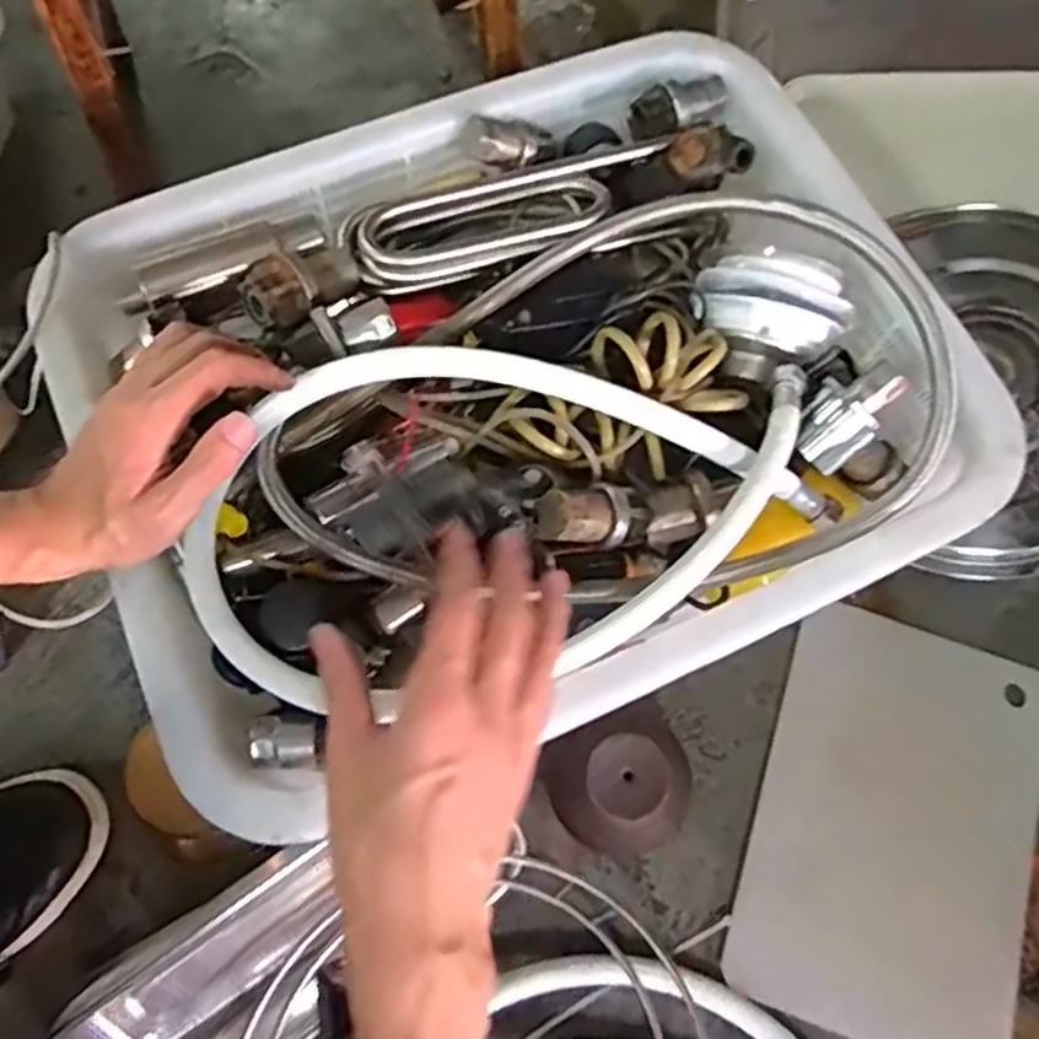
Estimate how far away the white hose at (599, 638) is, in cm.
49.3
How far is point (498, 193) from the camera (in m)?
0.569
